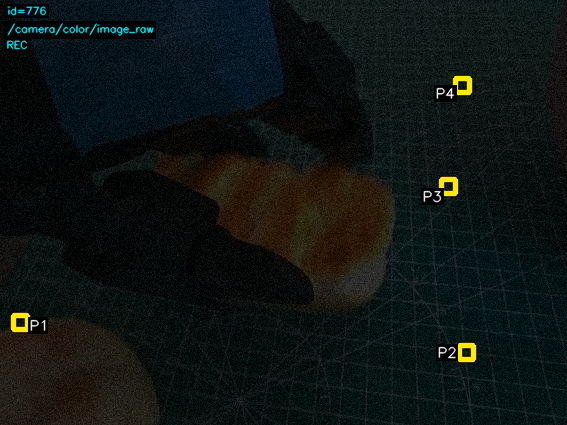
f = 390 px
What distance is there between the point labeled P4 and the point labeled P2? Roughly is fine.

18 cm

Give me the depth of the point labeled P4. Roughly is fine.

25 cm

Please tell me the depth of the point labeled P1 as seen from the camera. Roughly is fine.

18 cm

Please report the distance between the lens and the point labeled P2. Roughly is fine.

15 cm

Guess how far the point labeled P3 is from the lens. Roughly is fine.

20 cm

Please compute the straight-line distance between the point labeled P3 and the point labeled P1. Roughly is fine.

22 cm

